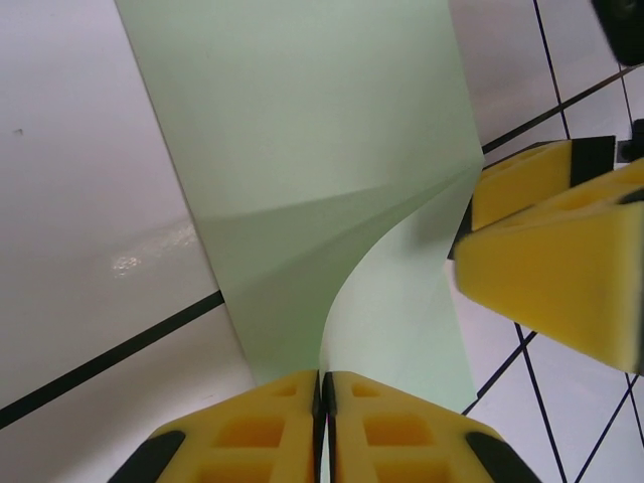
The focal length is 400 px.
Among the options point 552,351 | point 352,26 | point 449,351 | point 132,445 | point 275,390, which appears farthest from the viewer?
point 552,351

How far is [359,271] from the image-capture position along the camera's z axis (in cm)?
14.4

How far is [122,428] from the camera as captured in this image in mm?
101

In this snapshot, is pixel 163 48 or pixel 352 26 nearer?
pixel 163 48

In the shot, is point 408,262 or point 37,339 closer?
point 37,339

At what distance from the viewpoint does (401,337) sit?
155mm

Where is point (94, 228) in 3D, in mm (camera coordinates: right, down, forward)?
(-56, -4, 98)

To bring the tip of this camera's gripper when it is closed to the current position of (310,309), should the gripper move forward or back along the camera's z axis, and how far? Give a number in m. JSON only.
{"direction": "forward", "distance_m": 0.038}

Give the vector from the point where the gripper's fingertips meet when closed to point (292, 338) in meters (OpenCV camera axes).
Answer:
(-0.010, -0.004, 0.034)

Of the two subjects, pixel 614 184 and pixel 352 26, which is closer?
pixel 614 184

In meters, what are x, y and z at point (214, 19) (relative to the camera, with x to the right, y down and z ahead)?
(-0.031, -0.067, 0.117)

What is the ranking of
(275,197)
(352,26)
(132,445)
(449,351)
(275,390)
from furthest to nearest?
(449,351)
(352,26)
(275,197)
(132,445)
(275,390)

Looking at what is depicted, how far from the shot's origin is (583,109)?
24.9cm

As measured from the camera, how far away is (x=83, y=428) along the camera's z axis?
96mm

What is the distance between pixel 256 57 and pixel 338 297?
0.082 m

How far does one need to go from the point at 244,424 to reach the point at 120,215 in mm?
63

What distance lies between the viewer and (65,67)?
0.096 meters

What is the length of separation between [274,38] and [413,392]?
0.456 feet

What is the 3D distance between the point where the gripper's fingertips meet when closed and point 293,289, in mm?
41

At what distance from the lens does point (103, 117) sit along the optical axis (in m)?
0.100

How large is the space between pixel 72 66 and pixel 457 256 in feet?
0.354

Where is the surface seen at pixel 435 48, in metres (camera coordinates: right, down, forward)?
(0.050, -0.085, 0.172)

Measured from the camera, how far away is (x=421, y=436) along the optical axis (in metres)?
0.067

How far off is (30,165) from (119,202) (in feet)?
0.066

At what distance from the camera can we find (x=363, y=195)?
0.480ft

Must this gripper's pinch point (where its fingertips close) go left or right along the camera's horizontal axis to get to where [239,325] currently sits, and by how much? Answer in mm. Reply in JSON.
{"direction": "left", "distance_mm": 25}

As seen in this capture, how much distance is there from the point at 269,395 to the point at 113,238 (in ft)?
0.190
